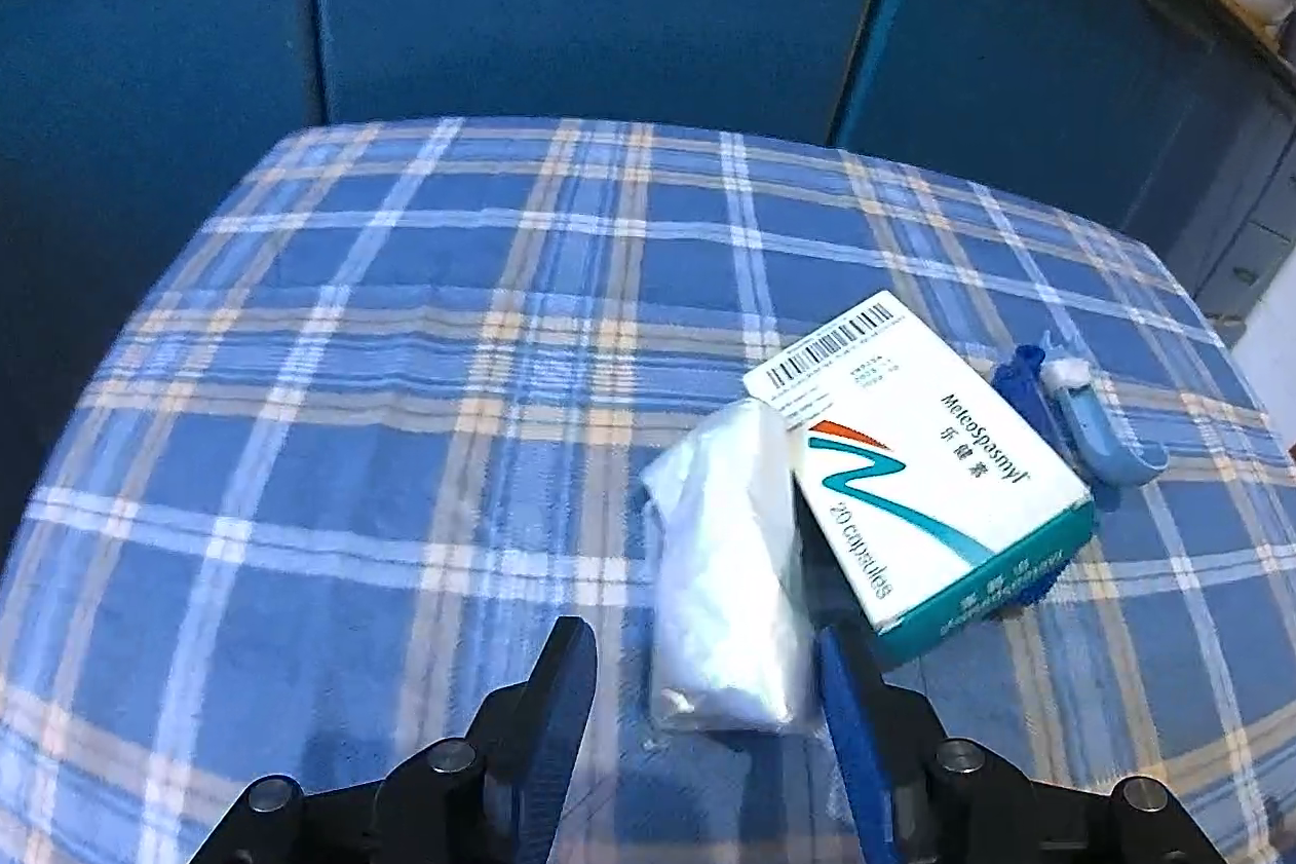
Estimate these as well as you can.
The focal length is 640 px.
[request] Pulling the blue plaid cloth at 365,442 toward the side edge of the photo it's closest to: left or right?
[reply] left
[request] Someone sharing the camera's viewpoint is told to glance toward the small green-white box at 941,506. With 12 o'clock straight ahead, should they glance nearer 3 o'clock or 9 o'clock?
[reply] 3 o'clock
